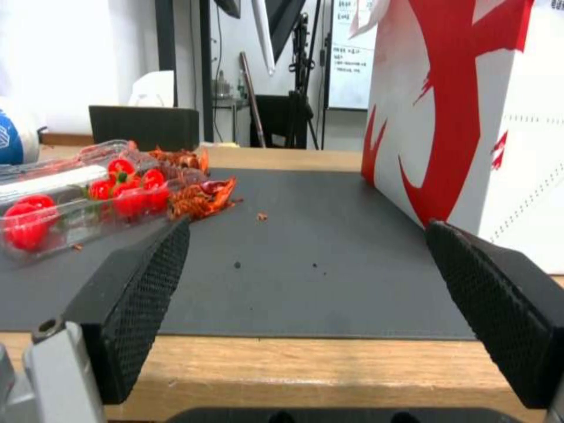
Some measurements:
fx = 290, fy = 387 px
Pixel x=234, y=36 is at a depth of 2.584 m.
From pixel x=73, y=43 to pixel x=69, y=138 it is 0.177 m.
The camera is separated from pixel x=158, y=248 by 0.095 m.
